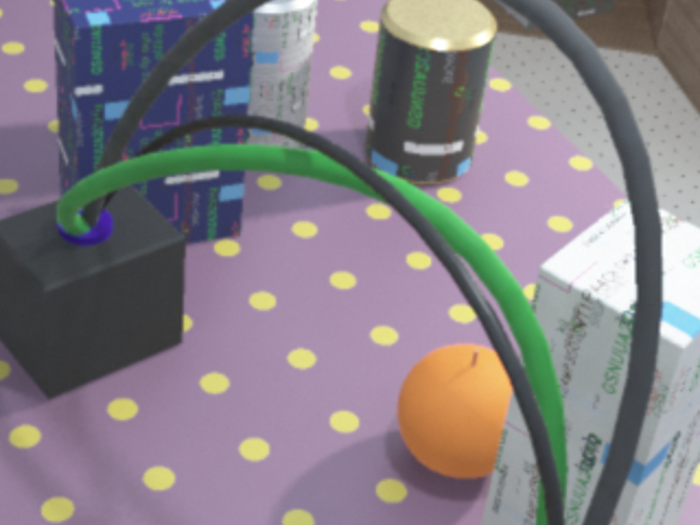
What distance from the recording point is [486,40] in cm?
88.8

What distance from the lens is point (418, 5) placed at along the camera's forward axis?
2.975 feet

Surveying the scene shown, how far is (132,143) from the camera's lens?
2.661 feet

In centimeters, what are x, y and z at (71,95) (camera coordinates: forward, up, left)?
(79.3, 9.3, 15.5)

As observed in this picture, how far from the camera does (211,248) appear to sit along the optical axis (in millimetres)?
873

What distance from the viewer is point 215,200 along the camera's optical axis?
85.9 cm

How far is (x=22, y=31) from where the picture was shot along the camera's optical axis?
104.6 centimetres

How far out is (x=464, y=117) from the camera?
3.003 feet

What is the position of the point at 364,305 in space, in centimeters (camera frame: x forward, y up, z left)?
(84.5, -2.5, -0.8)

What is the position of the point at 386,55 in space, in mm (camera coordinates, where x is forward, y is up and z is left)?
(899, 130, -23)

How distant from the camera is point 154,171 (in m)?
0.595

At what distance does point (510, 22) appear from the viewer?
2.939 metres
